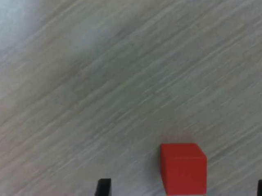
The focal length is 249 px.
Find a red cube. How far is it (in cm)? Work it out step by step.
Position in the image: (183, 168)
Opposite edges: (160, 169), (207, 169)
Span in pixels = 207 - 160 = 47 px
True span ≈ 3.2 cm
Distance = focal length × true span / span in pixels = 249 × 3.2 / 47 = 17.0 cm
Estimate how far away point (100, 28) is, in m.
0.17
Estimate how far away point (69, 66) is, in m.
0.17
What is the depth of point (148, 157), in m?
0.18
